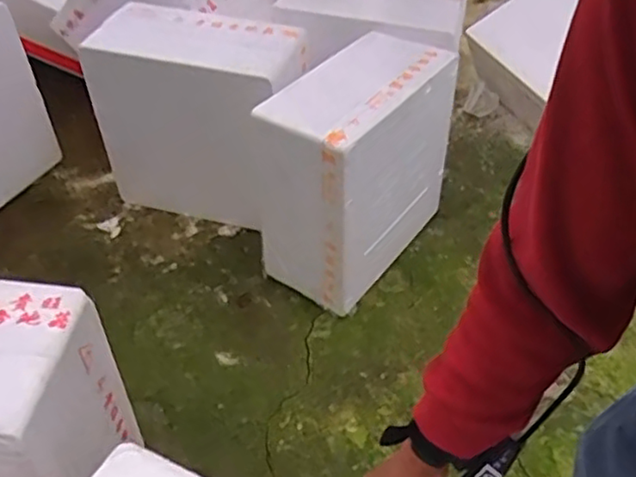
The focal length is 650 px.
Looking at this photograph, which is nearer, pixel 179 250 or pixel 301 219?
pixel 301 219

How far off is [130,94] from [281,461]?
0.88 m

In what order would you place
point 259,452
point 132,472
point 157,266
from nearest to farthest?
point 132,472, point 259,452, point 157,266

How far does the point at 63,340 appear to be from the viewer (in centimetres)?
90.3

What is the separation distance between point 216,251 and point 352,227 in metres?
0.49

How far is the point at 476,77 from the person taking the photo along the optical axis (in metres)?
2.13

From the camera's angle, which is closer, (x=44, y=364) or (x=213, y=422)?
(x=44, y=364)

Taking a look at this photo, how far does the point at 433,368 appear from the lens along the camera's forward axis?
54.3 cm

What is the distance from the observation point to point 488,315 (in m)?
0.46

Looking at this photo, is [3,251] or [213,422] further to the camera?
[3,251]

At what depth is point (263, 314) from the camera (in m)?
1.56

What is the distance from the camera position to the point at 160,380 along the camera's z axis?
4.729 feet

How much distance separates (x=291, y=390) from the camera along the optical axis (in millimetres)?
1402

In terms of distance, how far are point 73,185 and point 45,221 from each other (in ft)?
0.62

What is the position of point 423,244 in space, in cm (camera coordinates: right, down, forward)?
(28.6, 1.7, 173.9)

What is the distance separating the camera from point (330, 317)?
155.1 centimetres

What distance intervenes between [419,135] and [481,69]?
81.8 centimetres

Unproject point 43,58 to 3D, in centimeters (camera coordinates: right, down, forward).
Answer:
(-80.2, -52.8, 195.8)

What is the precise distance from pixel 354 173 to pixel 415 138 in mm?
247

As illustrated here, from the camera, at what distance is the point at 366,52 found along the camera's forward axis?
1.51 metres

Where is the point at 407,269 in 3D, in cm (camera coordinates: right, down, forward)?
(23.2, 8.1, 166.9)

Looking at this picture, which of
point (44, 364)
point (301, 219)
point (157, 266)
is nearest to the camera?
point (44, 364)

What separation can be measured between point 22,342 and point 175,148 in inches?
33.22
